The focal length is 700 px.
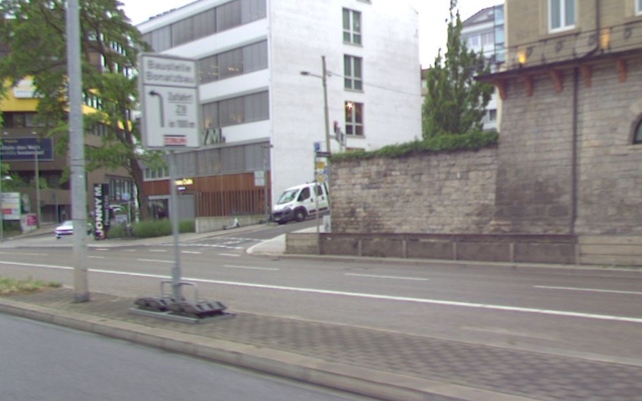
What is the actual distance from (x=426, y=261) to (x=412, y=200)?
6853 millimetres

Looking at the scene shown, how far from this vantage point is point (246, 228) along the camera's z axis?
1619 inches

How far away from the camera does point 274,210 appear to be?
1712 inches

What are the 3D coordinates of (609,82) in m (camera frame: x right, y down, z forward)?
(8.90, -3.59, 20.71)

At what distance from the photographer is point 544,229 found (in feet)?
59.9

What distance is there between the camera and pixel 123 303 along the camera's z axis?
1125 cm

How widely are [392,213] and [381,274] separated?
11701 millimetres

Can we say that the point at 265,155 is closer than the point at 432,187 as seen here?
No

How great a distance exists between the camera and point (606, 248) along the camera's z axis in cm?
1679

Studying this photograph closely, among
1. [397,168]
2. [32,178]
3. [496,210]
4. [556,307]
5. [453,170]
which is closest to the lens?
[556,307]

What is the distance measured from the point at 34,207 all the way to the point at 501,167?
67704 millimetres

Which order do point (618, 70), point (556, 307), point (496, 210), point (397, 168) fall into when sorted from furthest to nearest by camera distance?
point (397, 168)
point (496, 210)
point (618, 70)
point (556, 307)

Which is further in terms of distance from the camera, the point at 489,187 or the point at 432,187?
the point at 432,187

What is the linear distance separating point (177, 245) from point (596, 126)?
20.5 metres

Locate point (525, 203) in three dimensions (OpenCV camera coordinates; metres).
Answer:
(6.93, 0.11, 23.17)

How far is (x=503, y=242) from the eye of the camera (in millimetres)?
19283

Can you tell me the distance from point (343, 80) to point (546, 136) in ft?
99.1

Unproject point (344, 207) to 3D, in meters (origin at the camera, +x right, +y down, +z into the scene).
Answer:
(1.09, 0.28, 30.84)

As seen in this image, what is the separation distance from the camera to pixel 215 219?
45.2 m

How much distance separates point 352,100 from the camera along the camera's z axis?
5220 centimetres

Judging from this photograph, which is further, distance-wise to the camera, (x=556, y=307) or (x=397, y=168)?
(x=397, y=168)

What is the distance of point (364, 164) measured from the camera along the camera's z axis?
98.3 feet

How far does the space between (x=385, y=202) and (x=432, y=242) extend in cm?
744
